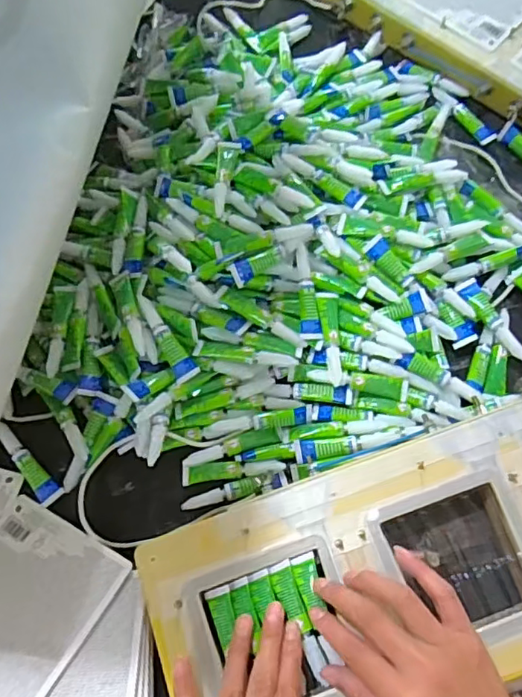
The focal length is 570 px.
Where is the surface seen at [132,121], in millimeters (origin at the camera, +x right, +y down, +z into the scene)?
(-124, -221, 582)

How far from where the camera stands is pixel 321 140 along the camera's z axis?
52.0 centimetres

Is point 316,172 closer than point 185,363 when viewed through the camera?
No

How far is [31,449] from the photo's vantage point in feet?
1.53

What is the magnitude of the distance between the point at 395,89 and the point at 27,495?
51.0 cm

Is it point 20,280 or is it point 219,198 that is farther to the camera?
point 219,198

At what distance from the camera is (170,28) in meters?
0.64

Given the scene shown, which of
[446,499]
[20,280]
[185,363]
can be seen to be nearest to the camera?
[20,280]

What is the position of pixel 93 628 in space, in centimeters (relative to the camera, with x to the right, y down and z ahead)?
(-11.8, 19.9, 40.0)

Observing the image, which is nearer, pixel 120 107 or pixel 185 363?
pixel 185 363

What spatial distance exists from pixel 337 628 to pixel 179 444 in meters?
0.18

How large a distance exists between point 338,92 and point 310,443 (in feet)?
1.14

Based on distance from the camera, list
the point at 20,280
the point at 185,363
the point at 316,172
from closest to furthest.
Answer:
the point at 20,280, the point at 185,363, the point at 316,172

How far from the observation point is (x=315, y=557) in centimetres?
39.0

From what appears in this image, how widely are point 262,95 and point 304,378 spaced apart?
11.15 inches

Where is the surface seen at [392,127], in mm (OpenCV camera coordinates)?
(130, -216, 563)

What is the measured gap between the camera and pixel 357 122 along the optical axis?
558mm

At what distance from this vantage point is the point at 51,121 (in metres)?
0.39

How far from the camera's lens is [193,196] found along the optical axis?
0.50 metres

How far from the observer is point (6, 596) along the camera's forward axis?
415 mm

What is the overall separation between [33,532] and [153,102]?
419 millimetres

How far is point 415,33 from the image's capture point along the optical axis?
586mm

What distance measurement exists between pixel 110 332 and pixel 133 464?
11.2cm
